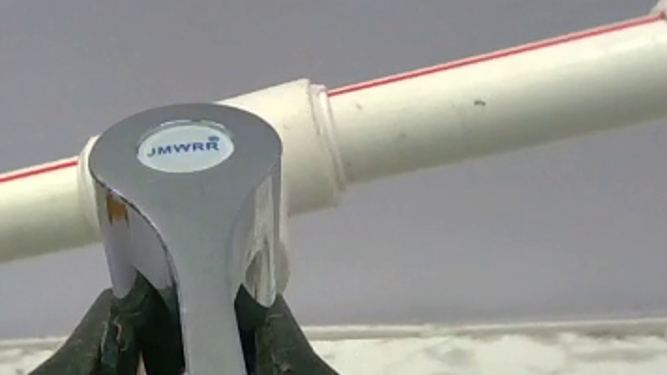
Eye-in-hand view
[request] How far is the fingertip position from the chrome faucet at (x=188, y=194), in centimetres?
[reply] 4.0 centimetres.
